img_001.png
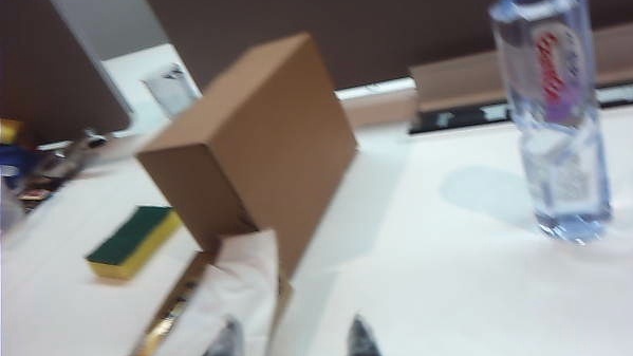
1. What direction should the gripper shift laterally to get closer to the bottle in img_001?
right
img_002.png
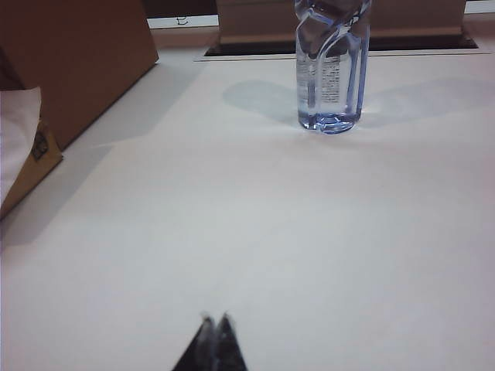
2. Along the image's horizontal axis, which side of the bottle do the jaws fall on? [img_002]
left
